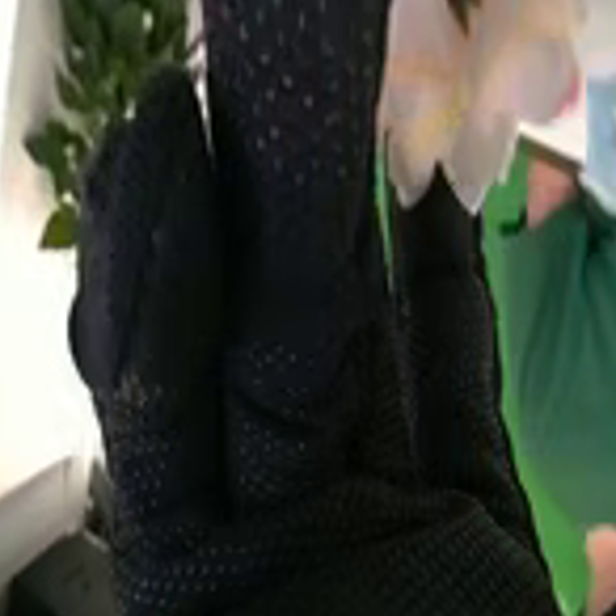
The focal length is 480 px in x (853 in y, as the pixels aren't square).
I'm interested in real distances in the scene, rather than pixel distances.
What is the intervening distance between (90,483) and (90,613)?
1.352ft

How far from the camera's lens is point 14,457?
7.118ft

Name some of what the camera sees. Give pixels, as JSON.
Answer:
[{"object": "pale blossom", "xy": [487, 78]}]

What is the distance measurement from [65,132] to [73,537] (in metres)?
1.489

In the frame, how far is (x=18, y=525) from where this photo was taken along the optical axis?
2.421 meters

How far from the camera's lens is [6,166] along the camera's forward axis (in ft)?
5.404

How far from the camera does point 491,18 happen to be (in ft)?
0.346

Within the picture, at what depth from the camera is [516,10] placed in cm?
10.2

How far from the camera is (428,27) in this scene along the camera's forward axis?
0.108 meters

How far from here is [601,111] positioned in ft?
0.496

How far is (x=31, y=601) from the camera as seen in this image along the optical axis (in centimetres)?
249.5

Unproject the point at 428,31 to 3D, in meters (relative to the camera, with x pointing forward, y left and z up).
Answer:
(0.108, -0.028, 0.036)

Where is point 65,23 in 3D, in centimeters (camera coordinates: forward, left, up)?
(166.5, 85.8, 56.8)
